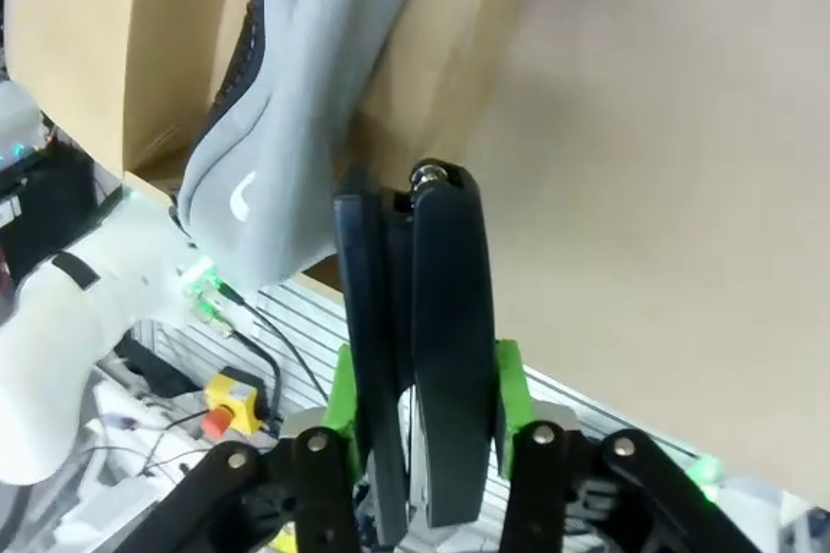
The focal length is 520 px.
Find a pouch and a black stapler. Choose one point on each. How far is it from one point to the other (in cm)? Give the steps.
Pouch: pixel (315, 74), depth ≈ 20.2 cm
Black stapler: pixel (439, 275), depth ≈ 11.7 cm
Gap in the image plane ≈ 8.8 cm
Depth gap = 20.2 - 11.7 = 8.5 cm
Straight-line distance = √(gap in the image plane² + depth gap²) = √(8.8² + 8.5²) = 12.2 cm
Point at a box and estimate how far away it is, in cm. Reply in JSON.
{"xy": [93, 18], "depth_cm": 26.1}
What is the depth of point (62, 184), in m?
1.657
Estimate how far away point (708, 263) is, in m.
0.278
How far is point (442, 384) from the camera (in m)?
0.124
